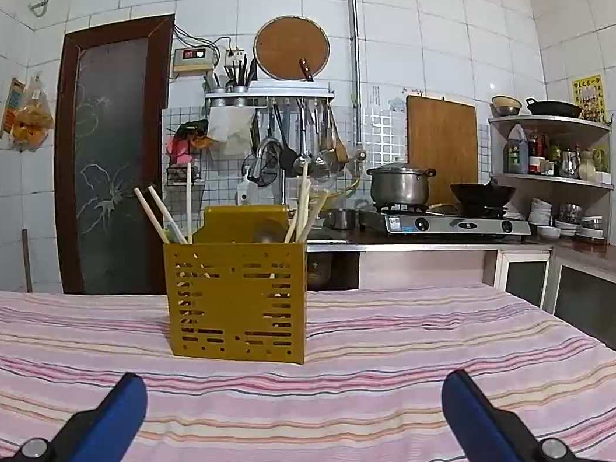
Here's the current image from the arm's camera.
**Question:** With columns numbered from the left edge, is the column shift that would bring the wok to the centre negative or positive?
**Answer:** Negative

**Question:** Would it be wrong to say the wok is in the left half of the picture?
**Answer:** Yes

